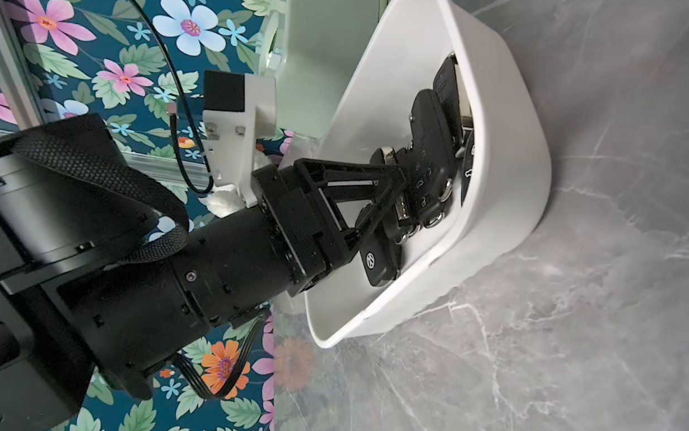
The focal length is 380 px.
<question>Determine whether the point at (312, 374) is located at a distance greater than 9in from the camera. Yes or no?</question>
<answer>yes</answer>
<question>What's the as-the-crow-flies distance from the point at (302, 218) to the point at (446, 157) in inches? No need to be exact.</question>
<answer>4in</answer>
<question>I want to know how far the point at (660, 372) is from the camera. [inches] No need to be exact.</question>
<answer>5in</answer>
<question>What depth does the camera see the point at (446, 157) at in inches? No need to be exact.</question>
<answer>9in</answer>
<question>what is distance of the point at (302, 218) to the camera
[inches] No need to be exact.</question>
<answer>8in</answer>
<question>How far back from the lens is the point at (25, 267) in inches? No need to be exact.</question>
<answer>7in</answer>
